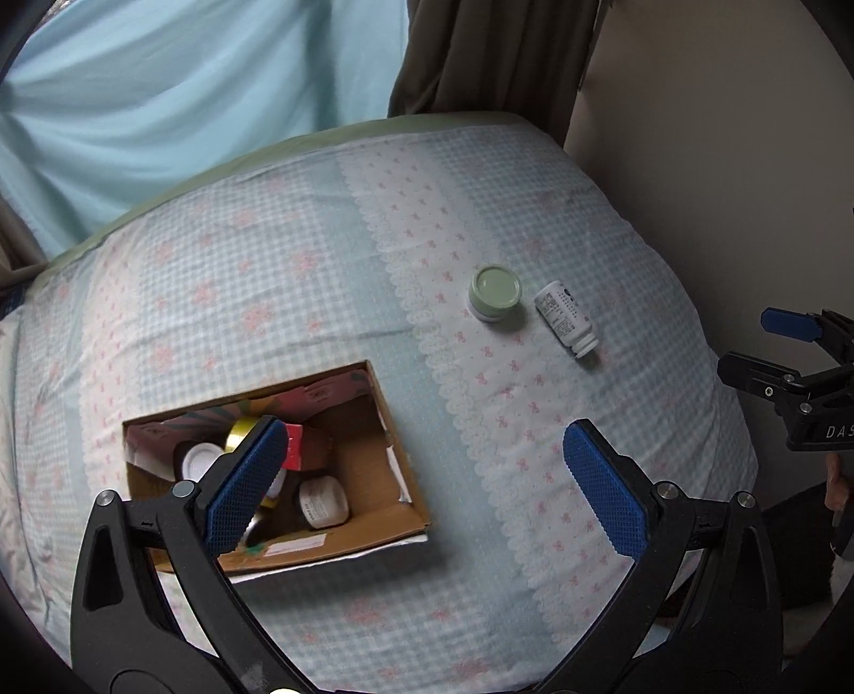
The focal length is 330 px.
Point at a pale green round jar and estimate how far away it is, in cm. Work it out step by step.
Pixel: (495, 292)
Opposite edges: (485, 322), (503, 267)
Size in the image = √((503 − 485)² + (322 − 267)²) = 58 px
Actual size ≈ 7.9 cm
Depth = focal length × actual size / size in the image = 330 × 7.9 / 58 = 44.9 cm
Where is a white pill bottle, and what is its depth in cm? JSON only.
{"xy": [567, 318], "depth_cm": 40.8}
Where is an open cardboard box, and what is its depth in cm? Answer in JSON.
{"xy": [374, 513], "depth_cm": 31.0}
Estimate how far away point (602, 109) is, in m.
0.633
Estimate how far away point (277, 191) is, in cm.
51.1
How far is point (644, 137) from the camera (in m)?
0.563
